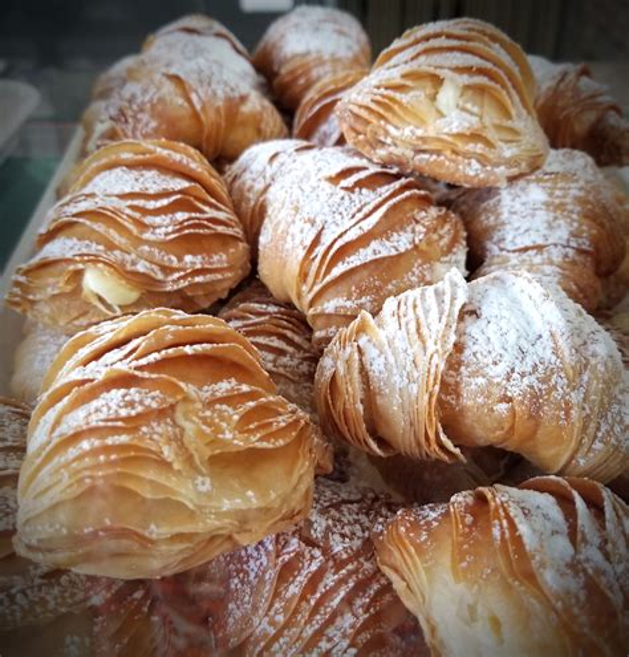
- Quick check: width of the shell-shaped pastry at (161, 450)? Tell me briefly.
- About 9.5 centimetres, judging by the image.
- At what distance from the camera does the shell-shaped pastry at (161, 450) appear? Answer in a sentence.
- I'd estimate 38.2 centimetres.
